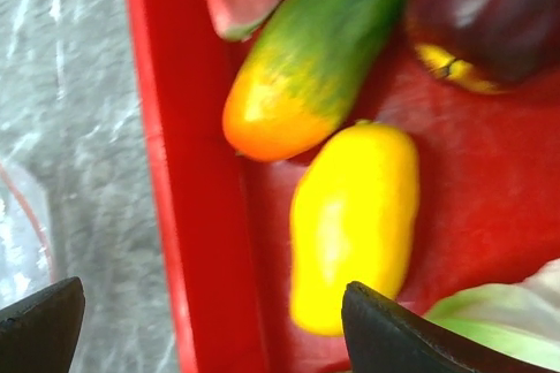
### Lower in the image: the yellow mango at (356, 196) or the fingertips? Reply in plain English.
In the image, the fingertips appear lower than the yellow mango at (356, 196).

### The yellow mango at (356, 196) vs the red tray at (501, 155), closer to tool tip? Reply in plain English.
Looks like the yellow mango.

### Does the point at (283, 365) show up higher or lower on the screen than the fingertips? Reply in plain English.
In the picture, the point at (283, 365) appears lower than the fingertips.

